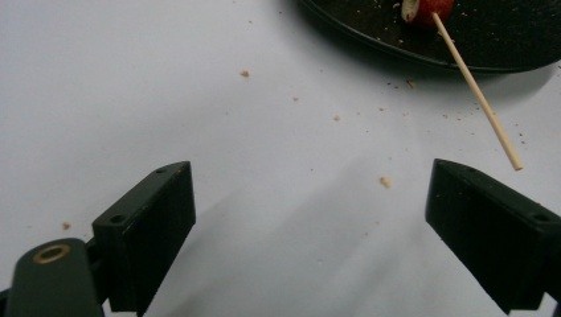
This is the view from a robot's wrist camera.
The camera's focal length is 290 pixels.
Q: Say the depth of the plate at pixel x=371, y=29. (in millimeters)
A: 164 mm
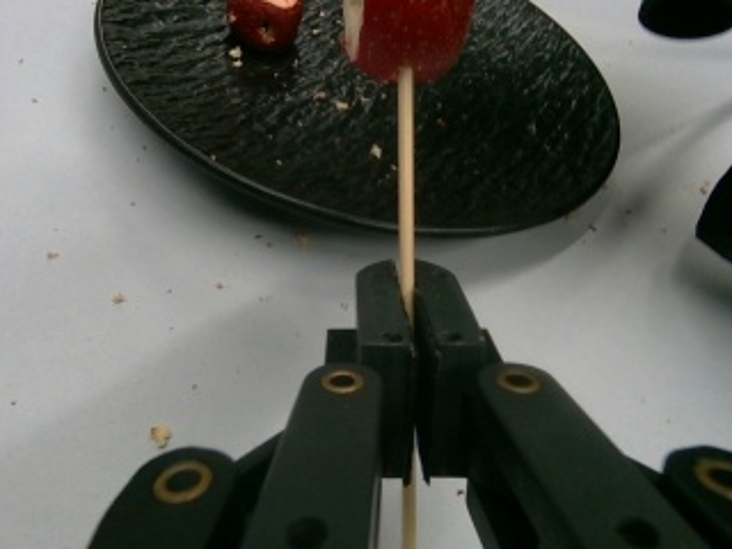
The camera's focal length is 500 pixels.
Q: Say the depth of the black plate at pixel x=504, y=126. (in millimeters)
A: 205 mm
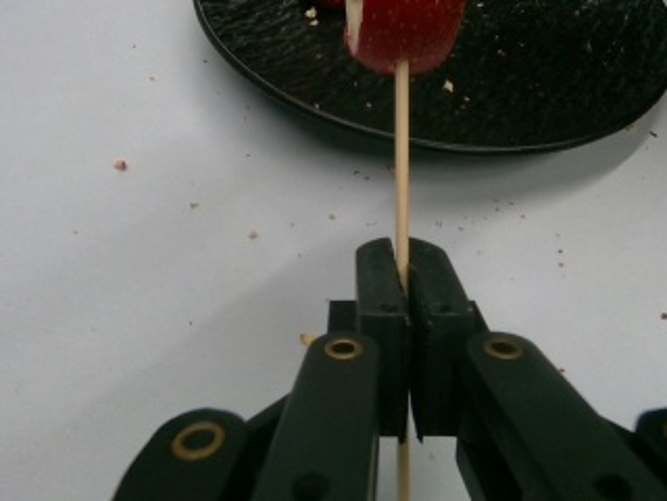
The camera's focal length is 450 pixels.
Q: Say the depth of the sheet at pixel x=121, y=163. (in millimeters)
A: 163 mm
